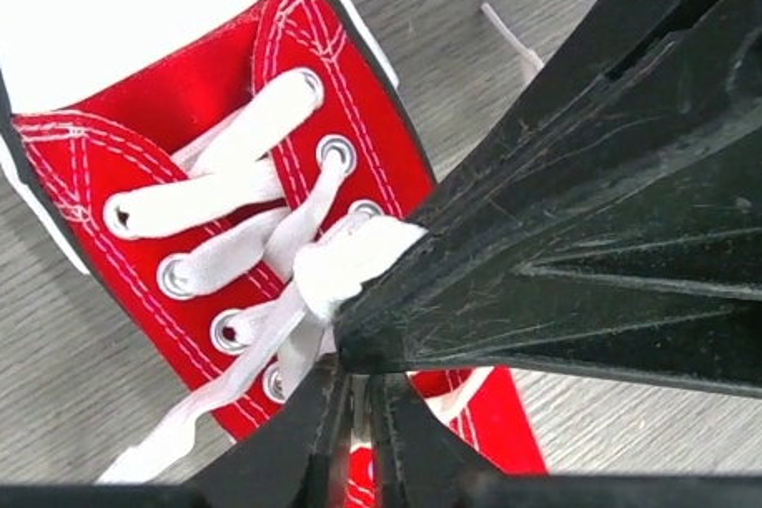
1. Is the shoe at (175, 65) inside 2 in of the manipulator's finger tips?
no
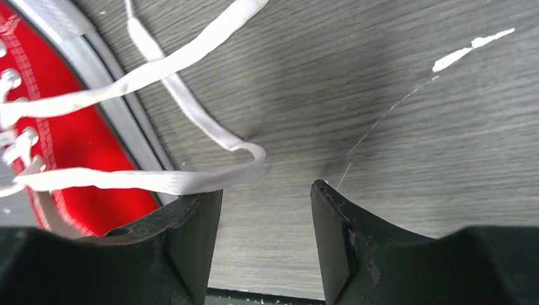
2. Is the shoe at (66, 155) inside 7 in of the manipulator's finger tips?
yes
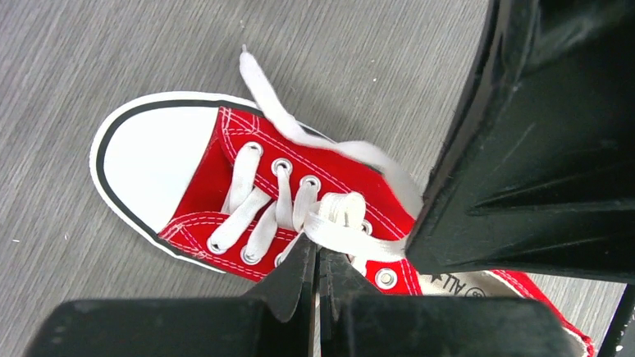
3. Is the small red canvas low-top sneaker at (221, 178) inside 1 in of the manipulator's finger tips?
no
